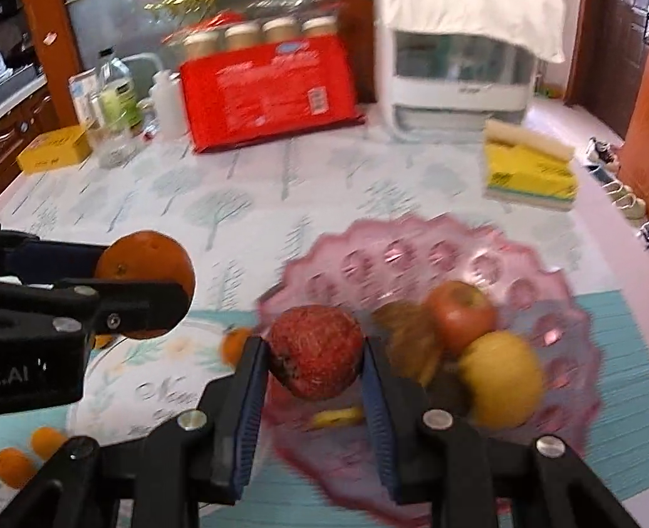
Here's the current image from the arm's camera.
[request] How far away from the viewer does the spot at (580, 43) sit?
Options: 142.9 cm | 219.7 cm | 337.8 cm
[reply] 219.7 cm
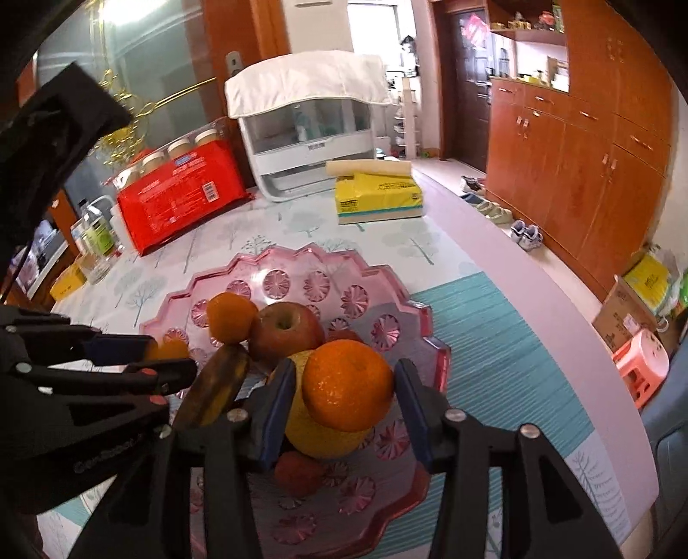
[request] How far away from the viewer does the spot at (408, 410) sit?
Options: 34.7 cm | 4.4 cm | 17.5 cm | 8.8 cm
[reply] 8.8 cm
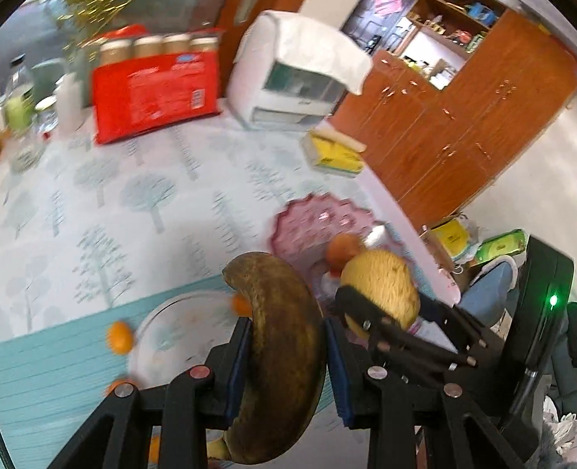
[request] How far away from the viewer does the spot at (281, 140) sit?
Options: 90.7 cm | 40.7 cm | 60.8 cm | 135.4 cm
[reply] 60.8 cm
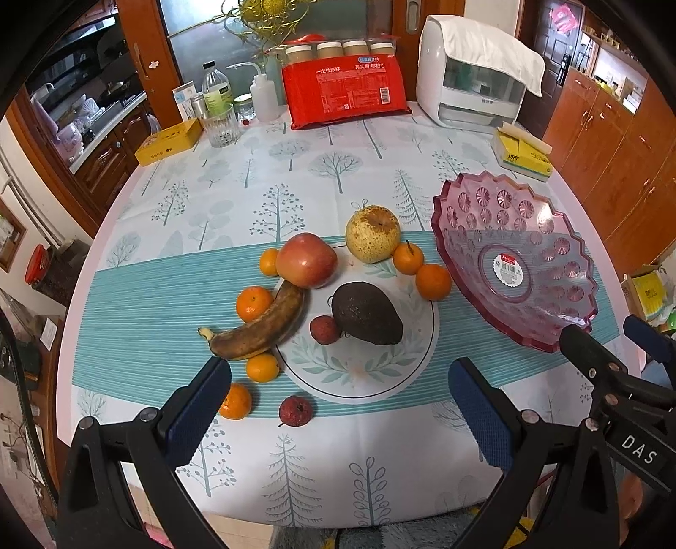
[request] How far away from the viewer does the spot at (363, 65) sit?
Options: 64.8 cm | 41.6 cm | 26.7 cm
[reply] 41.6 cm
